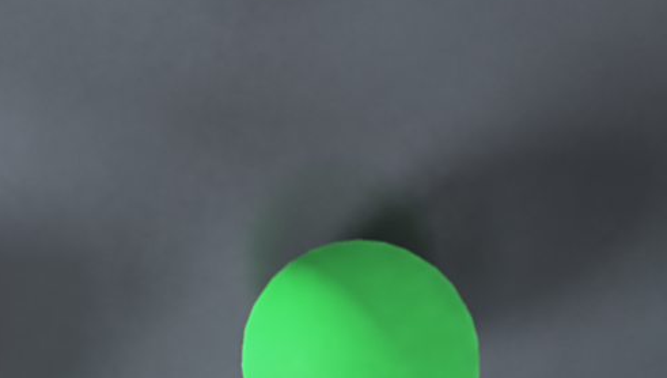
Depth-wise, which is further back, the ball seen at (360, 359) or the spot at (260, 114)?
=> I'd go with the spot at (260, 114).
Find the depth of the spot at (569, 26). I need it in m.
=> Its depth is about 0.139 m.
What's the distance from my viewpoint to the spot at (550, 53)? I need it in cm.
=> 14.0 cm or so.
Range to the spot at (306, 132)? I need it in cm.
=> I'd estimate 14.1 cm.
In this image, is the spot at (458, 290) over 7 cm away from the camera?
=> yes
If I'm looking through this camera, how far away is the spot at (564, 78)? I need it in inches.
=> The spot at (564, 78) sits about 5.6 in away.
